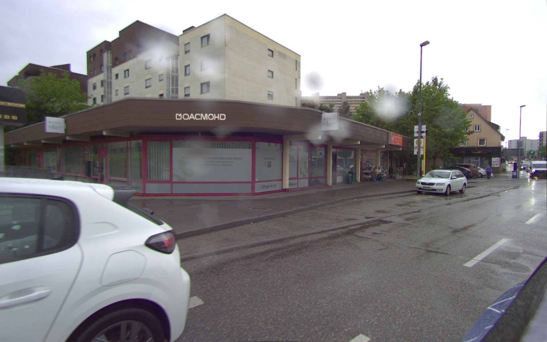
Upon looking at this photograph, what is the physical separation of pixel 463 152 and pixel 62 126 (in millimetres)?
51261

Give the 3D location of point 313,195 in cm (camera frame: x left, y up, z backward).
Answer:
(-198, -122, -1282)

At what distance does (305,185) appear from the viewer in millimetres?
17048

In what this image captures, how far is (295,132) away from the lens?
14251 millimetres

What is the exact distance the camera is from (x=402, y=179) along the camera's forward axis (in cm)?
2619

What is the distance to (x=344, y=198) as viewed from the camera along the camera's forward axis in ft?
41.4

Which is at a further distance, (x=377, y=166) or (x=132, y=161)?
(x=377, y=166)

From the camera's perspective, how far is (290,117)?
483 inches

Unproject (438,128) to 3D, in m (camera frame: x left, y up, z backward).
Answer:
(-18.33, 4.11, -30.75)

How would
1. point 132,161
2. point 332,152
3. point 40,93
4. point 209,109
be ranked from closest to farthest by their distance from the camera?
point 209,109 < point 132,161 < point 332,152 < point 40,93

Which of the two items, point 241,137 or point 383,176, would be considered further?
point 383,176

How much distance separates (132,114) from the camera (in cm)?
1158

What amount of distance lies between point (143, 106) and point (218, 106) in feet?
9.97

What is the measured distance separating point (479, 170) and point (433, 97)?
11668 millimetres

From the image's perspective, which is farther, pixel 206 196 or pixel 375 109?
pixel 375 109

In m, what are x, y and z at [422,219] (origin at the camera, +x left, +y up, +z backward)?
(-4.76, -1.57, -8.82)

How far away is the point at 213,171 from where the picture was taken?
13243 mm

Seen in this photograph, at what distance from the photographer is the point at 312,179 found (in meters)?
17.6

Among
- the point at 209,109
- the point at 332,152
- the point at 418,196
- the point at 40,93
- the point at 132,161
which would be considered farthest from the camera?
the point at 40,93

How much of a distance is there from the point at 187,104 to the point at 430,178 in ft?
47.2

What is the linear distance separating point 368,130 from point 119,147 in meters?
15.1

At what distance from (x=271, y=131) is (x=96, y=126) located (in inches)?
324

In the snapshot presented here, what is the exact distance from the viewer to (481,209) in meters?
11.0
